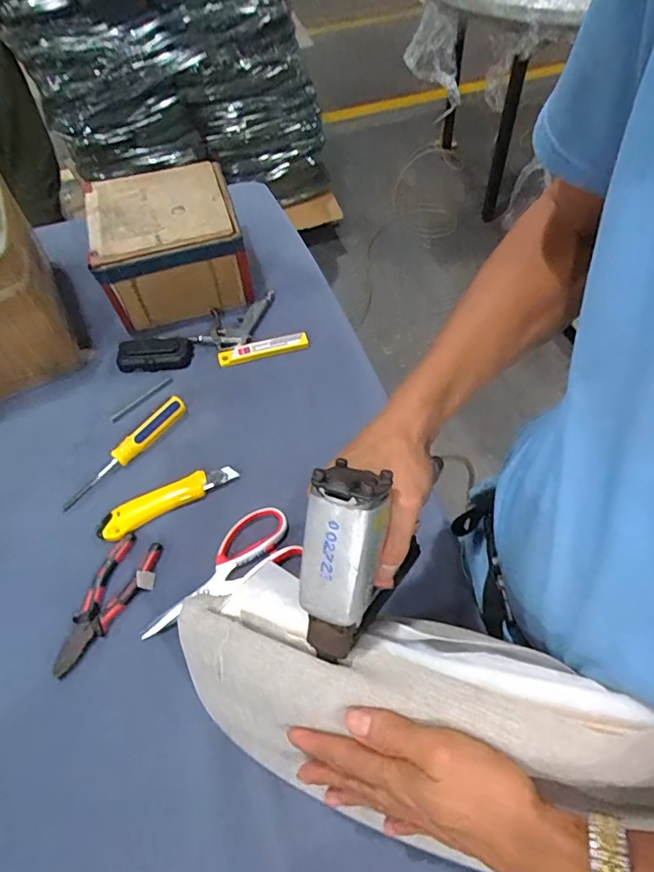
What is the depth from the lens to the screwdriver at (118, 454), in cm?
63.2
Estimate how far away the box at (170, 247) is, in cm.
78.6
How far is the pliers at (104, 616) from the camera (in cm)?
53.4
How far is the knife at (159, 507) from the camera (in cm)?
59.7
